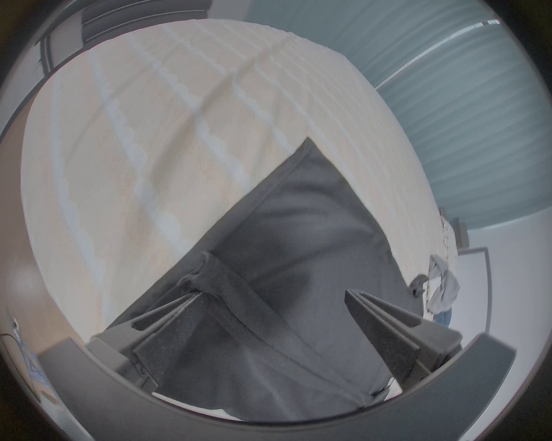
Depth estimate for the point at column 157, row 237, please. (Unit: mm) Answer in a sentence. The camera is separated from the point at column 157, row 237 by 94 millimeters.
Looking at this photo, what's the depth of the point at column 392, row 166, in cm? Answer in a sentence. From where the picture was taken, the point at column 392, row 166 is about 33.8 centimeters away.
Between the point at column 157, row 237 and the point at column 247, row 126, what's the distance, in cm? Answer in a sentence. A straight line from the point at column 157, row 237 to the point at column 247, row 126 would be 14.0 centimeters long.
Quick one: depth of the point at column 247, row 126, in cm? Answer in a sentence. The distance from the camera to the point at column 247, row 126 is 14.7 centimeters.
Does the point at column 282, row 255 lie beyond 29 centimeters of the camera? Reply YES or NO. NO
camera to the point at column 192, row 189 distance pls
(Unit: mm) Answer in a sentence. The distance between the lens and the point at column 192, row 189 is 112 millimeters.
